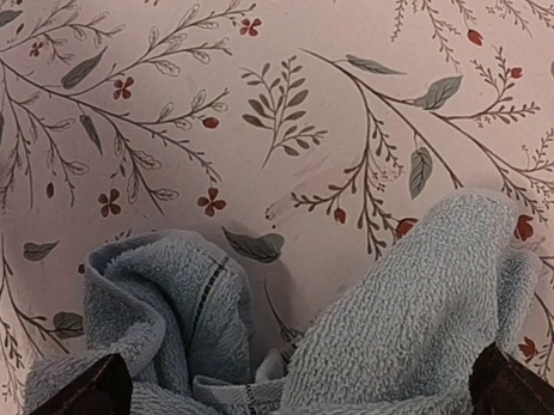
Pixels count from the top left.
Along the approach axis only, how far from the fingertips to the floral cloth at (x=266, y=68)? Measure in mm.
Around 136 millimetres forward.
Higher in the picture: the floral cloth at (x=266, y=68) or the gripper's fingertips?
In the picture, the floral cloth at (x=266, y=68) appears higher than the gripper's fingertips.
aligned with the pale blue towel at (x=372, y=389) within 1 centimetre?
no
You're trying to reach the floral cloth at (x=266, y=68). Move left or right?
Left for the floral cloth at (x=266, y=68).
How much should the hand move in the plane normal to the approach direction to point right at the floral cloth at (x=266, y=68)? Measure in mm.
Go 15 millimetres left and 49 millimetres up.
